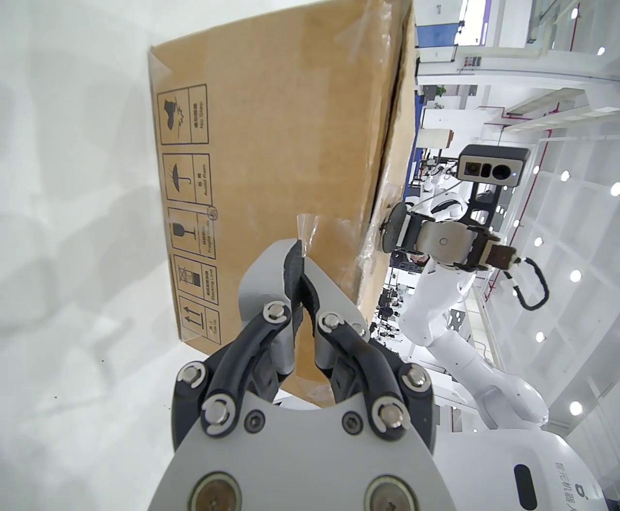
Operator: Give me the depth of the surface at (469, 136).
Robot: about 6176 mm
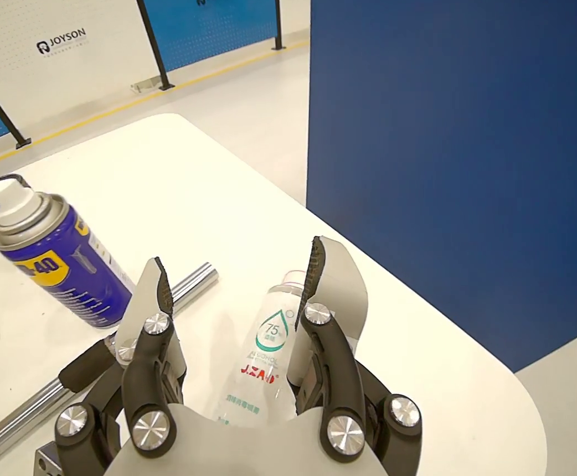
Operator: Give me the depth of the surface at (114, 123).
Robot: about 1980 mm
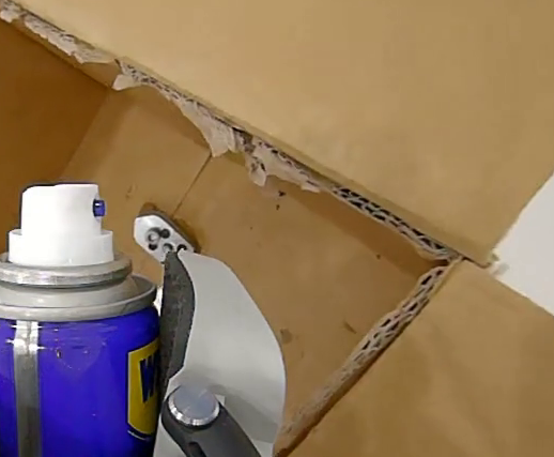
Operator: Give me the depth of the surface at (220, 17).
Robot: about 183 mm
